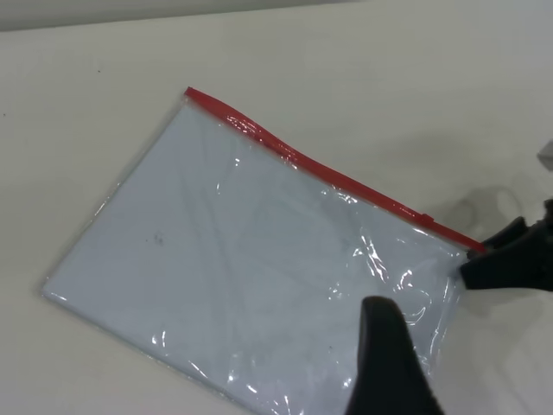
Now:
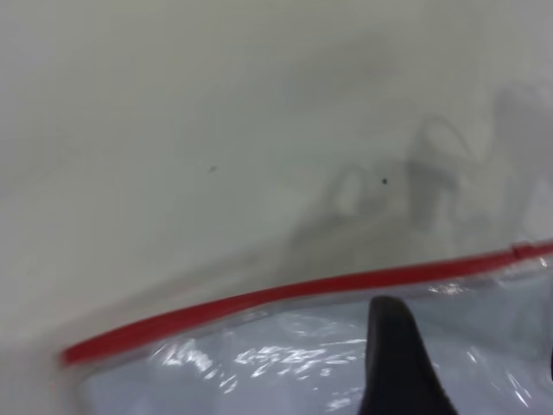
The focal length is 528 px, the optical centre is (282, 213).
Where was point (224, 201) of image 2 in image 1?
[271, 269]
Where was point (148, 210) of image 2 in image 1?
[212, 267]
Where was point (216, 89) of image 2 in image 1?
[278, 187]
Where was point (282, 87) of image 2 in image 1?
[329, 192]
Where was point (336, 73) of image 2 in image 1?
[375, 188]
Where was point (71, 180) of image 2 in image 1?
[162, 237]
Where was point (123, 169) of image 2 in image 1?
[200, 235]
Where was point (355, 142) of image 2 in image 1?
[385, 241]
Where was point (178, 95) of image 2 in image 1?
[249, 188]
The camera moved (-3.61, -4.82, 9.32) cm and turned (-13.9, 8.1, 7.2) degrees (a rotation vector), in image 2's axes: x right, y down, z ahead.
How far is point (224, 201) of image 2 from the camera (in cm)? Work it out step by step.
Same point in image 1: (271, 269)
Lens distortion: small
With the camera's turn undone = (271, 269) rotated by (13.9, -8.1, -7.2) degrees = (194, 146)
Parallax in y = 146 - 201 = -55 px
Pixels from centre = 146 - 213 = -67 px
Depth = (focal length × move down - pixels from centre × move ahead) / parallax = (528 × (-4.82) - (-67) × 9.32) / (-55) = (-2544.96 - (-624.44)) / (-55) = -1920.52 / (-55) = 34.9 cm
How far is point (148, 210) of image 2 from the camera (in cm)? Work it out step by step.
Same point in image 1: (212, 267)
Lens distortion: small
With the camera's turn undone = (212, 267) rotated by (13.9, -8.1, -7.2) degrees = (133, 152)
Parallax in y = 152 - 210 = -58 px
Pixels from centre = 152 - 213 = -61 px
Depth = (focal length × move down - pixels from centre × move ahead) / parallax = (528 × (-4.82) - (-61) × 9.32) / (-58) = (-2544.96 - (-568.52)) / (-58) = -1976.44 / (-58) = 34.1 cm
